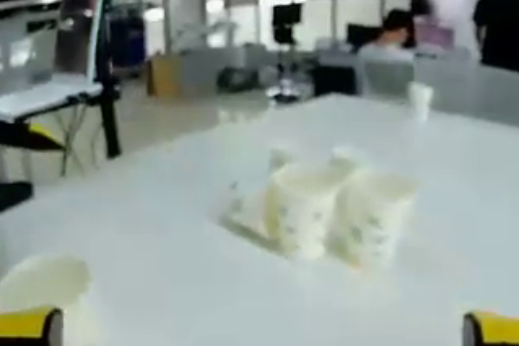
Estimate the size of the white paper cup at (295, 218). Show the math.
Physical size ~ 9.4 cm
Endpoints: (286, 253), (310, 165)
Apparent size = sqrt((310 - 286)**2 + (253 - 165)**2) = 91 px
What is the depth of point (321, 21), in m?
5.175
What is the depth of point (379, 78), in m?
2.089
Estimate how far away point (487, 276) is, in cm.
28.3
